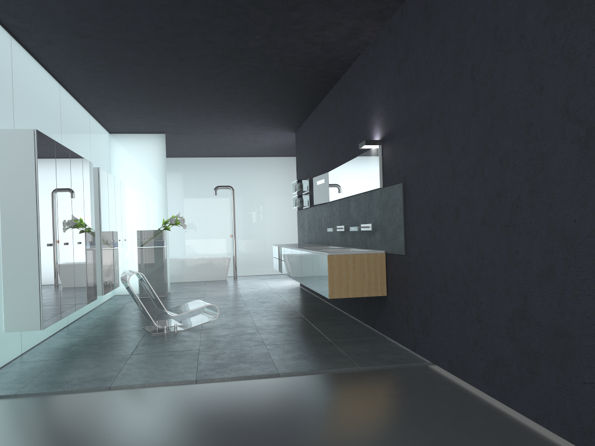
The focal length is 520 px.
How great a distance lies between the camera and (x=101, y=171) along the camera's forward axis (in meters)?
9.06

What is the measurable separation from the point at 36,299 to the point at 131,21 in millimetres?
3283

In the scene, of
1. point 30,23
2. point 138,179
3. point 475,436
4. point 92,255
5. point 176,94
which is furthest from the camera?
point 138,179

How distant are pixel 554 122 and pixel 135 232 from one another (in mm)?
10402

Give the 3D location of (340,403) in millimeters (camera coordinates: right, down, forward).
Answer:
(339, 1342, 4088)

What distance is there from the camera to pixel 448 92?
4595mm

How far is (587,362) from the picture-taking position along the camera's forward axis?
9.81ft

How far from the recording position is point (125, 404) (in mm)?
4224

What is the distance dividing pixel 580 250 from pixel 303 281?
205 inches

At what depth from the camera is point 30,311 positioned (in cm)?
565

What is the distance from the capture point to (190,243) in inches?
632

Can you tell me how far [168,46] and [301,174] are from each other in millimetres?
5738

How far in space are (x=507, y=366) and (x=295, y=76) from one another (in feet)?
18.7

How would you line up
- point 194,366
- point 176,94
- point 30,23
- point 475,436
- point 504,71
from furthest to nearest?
point 176,94 > point 30,23 > point 194,366 > point 504,71 > point 475,436

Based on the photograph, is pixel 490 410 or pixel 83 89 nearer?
pixel 490 410

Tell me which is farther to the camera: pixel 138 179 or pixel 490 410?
pixel 138 179

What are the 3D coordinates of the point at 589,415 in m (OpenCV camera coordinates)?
(1.69, 1.05, 2.98)

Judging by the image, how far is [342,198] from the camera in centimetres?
824

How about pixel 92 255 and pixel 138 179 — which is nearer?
pixel 92 255

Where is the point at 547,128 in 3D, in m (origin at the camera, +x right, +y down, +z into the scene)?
(1.59, -0.67, 3.27)

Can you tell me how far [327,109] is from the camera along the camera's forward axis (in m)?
9.23

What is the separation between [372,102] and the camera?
670 cm

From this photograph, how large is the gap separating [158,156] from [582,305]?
34.9ft
